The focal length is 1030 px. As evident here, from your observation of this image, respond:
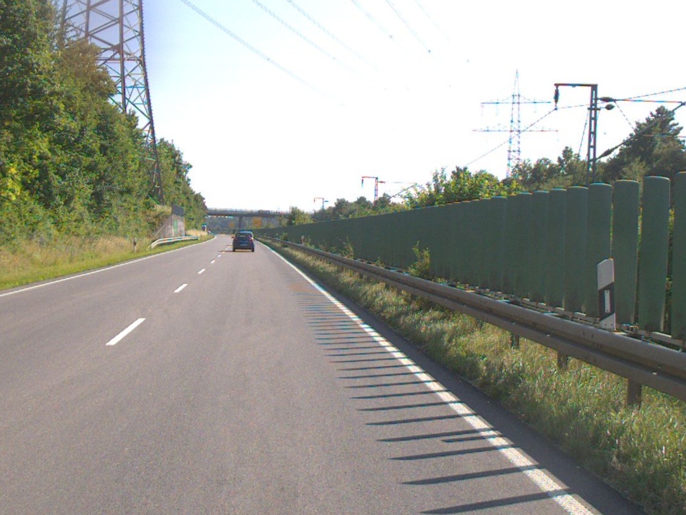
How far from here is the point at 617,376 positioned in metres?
9.77

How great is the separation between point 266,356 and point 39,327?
493 centimetres

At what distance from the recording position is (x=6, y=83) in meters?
41.9

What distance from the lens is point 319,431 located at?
8156 mm

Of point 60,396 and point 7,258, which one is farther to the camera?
point 7,258

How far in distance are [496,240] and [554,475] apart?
7200mm

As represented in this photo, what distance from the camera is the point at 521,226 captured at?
1246 cm

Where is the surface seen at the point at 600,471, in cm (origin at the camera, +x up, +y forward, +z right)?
(-137, 708, 173)

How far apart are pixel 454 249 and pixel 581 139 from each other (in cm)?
2430

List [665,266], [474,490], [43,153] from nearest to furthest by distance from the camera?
[474,490] → [665,266] → [43,153]

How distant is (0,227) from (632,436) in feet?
119

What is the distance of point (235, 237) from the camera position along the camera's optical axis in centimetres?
7603

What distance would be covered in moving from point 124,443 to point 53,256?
3735 centimetres

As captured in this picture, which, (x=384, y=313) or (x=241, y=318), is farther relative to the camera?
(x=384, y=313)

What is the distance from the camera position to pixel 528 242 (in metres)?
12.5

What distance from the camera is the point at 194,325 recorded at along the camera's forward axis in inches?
669

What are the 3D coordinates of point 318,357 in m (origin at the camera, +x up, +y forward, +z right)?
(-1.19, 13.02, -0.31)

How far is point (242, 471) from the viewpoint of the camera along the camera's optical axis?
6.61 metres

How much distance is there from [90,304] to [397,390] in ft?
40.5

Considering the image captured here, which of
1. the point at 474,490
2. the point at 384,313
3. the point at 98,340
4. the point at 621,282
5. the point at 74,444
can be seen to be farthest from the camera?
the point at 384,313

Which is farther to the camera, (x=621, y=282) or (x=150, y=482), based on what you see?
(x=621, y=282)

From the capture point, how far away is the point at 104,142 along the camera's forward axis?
56385 mm

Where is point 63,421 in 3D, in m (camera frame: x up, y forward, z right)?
(-1.25, 8.20, -2.25)
